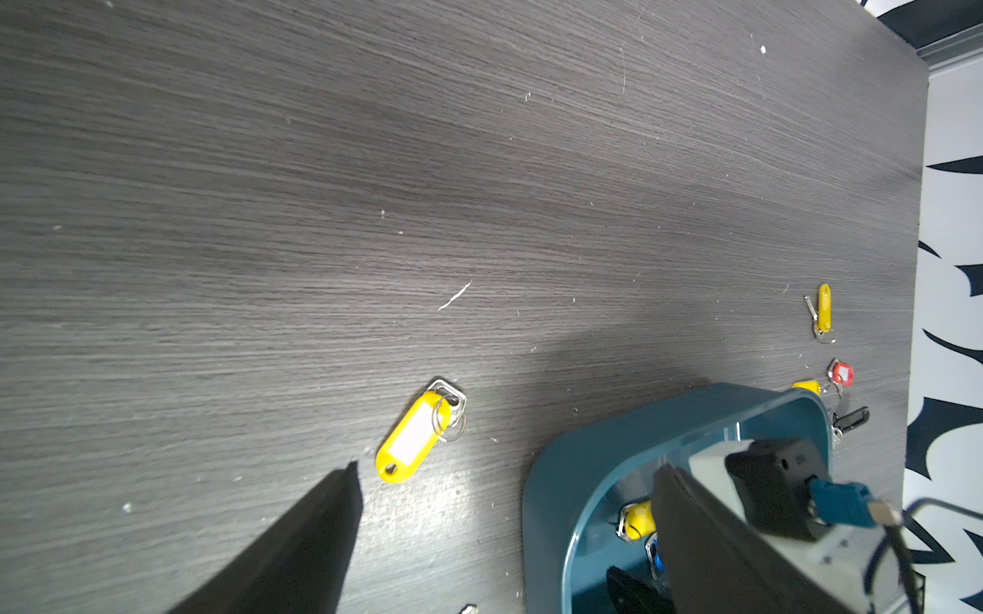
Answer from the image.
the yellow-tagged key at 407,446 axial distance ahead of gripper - 6.8cm
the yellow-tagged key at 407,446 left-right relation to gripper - left
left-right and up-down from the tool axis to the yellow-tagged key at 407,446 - 4.9cm to the left, 6.1cm down
